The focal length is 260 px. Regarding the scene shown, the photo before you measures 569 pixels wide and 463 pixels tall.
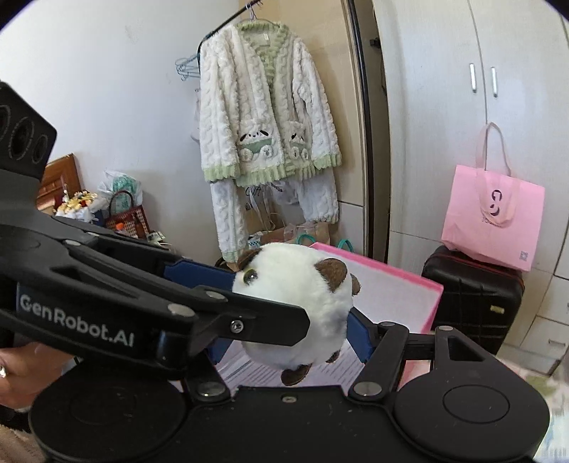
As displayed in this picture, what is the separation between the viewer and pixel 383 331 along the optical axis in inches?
3.86

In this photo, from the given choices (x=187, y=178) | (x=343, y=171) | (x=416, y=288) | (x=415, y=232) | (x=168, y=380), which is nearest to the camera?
(x=168, y=380)

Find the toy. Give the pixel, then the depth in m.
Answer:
(302, 276), 0.125 m

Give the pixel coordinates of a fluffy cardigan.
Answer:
(267,106)

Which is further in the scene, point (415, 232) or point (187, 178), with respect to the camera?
point (187, 178)

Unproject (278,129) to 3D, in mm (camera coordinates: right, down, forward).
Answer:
(-36, -452, 905)

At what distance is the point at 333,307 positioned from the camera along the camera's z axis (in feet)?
0.412

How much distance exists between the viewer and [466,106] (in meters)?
0.593

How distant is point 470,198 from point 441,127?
0.831 feet

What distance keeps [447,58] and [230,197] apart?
913mm

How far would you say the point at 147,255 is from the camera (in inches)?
5.69

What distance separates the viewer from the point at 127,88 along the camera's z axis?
952mm

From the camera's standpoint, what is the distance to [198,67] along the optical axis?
3.213 ft

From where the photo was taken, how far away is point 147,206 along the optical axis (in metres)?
1.265

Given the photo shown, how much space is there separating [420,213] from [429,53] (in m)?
0.579

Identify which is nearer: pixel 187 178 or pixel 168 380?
pixel 168 380

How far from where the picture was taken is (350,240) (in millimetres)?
1300

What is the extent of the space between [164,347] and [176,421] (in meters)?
0.023

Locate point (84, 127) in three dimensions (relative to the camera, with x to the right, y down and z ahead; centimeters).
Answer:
(-98.9, -60.5, 89.1)
